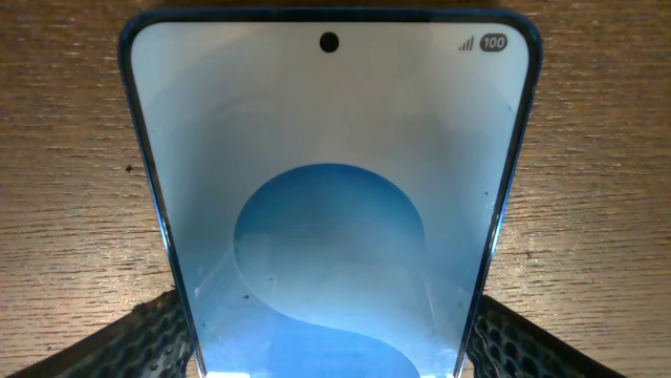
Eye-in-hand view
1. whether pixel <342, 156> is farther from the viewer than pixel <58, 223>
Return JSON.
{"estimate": false}
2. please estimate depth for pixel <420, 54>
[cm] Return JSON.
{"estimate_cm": 5.8}
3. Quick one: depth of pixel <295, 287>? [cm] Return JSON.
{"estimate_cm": 7.9}
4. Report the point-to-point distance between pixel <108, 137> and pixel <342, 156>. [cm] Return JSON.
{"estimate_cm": 5.5}
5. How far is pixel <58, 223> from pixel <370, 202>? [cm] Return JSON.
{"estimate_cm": 8.1}
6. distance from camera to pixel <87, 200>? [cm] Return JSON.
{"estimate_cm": 8.4}
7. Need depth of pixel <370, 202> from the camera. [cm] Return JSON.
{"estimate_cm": 7.0}
